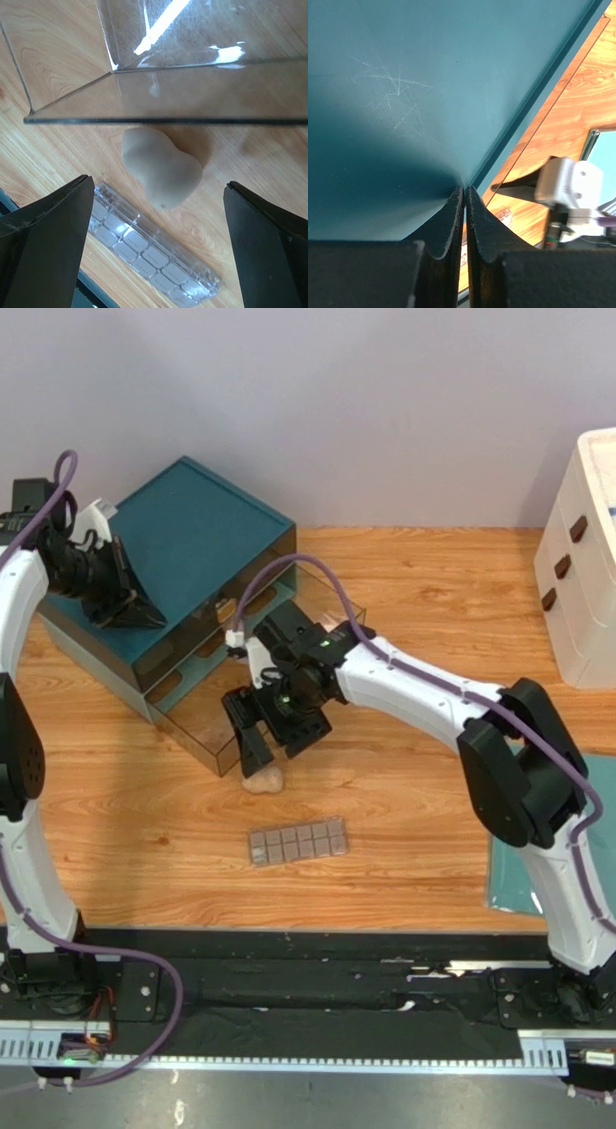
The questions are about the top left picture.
What's the straight-line gap from fingertip to the peach sponge near (x=162, y=165)? -> The peach sponge near (x=162, y=165) lies roughly 16 millimetres from the fingertips.
